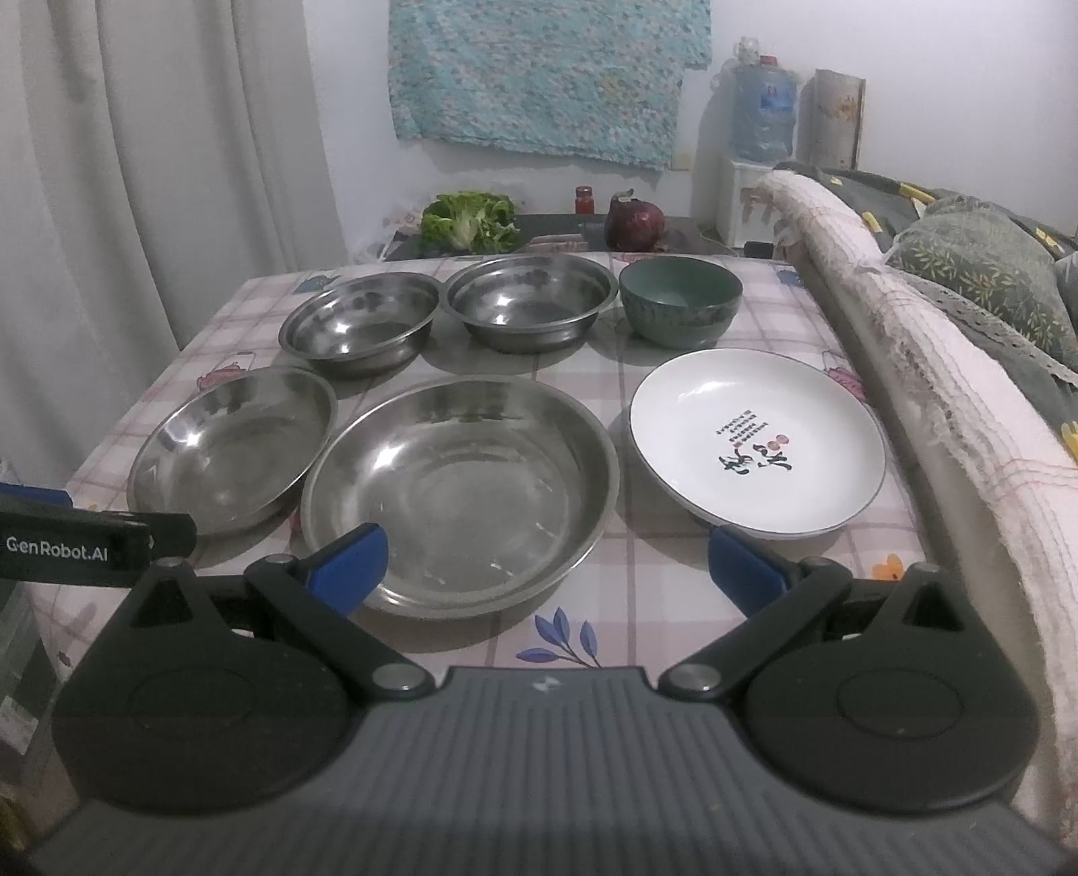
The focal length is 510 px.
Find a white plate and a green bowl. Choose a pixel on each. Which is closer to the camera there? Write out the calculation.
White plate: at (754, 439), depth ≈ 34.0 cm
Green bowl: at (701, 293), depth ≈ 47.8 cm
Compare the depths: 34.0 < 47.8
Answer: white plate
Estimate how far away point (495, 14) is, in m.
1.598
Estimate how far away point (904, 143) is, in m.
1.536
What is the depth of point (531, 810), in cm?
3.6
